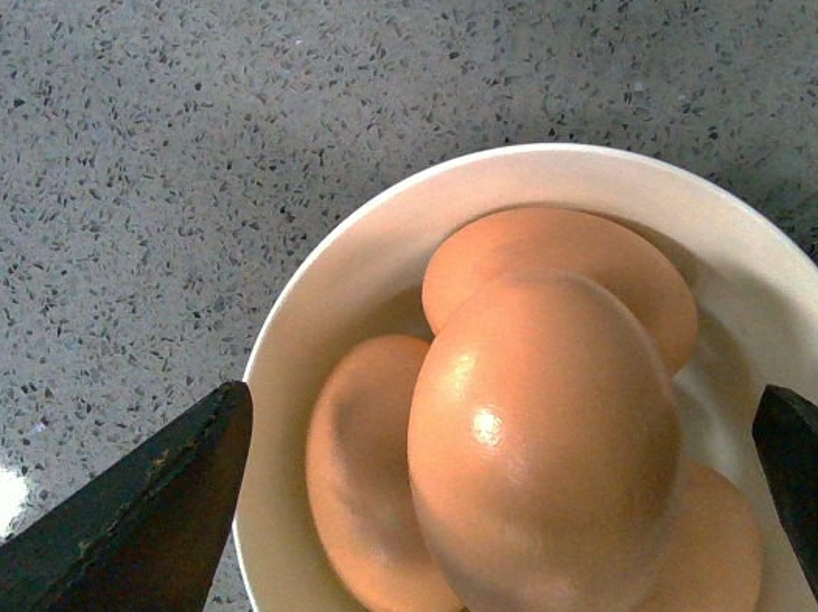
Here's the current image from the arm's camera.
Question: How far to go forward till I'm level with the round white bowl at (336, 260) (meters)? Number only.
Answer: 0.031

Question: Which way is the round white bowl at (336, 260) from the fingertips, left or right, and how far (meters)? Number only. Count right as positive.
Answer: -0.029

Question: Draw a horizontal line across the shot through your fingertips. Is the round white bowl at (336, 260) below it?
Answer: no

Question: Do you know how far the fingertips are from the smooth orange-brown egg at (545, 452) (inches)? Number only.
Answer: 0.7

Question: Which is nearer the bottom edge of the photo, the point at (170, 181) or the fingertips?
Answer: the fingertips

